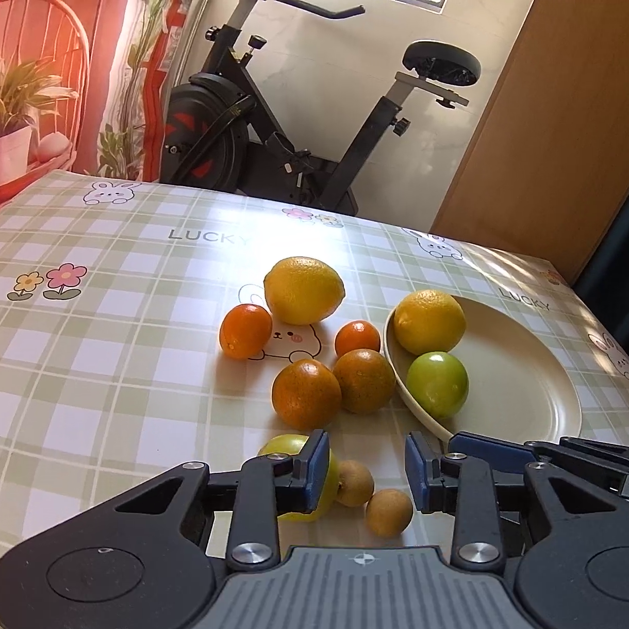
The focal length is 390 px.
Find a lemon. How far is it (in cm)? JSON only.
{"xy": [302, 289], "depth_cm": 27.9}
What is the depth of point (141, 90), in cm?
72.6
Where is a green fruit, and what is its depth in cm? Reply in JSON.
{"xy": [437, 375], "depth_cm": 25.9}
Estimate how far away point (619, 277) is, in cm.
59.4
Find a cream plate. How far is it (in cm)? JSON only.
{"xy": [523, 396], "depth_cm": 32.9}
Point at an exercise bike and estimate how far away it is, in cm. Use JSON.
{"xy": [211, 152], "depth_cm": 103.2}
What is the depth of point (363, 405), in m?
0.25
